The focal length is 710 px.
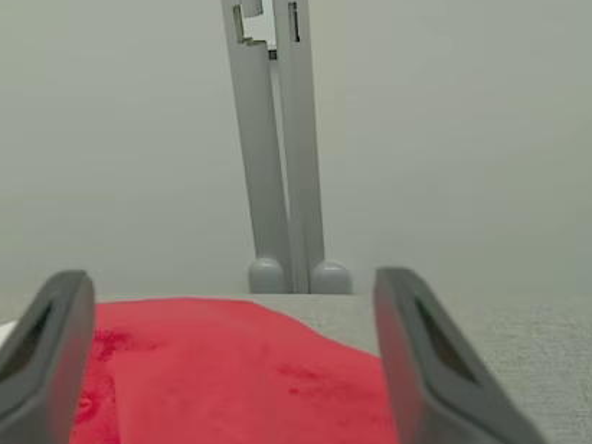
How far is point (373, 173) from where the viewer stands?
0.71 m

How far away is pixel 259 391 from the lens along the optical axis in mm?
215

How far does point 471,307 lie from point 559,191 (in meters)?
0.31

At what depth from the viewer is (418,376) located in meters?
0.09

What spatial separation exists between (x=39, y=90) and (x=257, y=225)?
27.4 cm

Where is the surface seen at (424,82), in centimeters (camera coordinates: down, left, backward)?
(-12.6, -11.4, -66.3)

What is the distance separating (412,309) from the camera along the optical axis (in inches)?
3.93

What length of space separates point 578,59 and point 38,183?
556 millimetres

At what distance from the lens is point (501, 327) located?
39.4 cm

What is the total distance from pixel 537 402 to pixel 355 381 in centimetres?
12.7

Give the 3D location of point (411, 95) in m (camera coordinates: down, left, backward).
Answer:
(-0.115, -0.104, -0.671)

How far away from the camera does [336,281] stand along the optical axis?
0.76 m

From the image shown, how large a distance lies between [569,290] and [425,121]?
0.723 ft

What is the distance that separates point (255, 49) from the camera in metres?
0.68

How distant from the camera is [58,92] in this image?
2.393ft

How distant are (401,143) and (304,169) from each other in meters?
0.10

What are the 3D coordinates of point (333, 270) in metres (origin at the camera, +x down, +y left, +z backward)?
(0.051, -0.038, -0.752)

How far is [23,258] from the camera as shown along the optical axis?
2.702 feet
